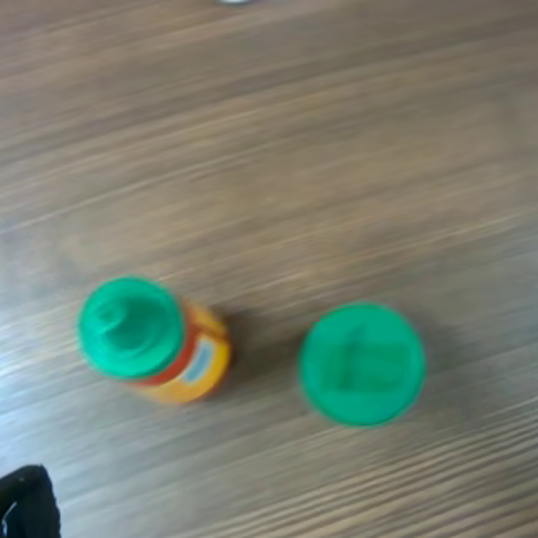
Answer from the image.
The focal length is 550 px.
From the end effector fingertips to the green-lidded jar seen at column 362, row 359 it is 192 mm.
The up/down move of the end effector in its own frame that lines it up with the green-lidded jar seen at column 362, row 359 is 80 mm down.
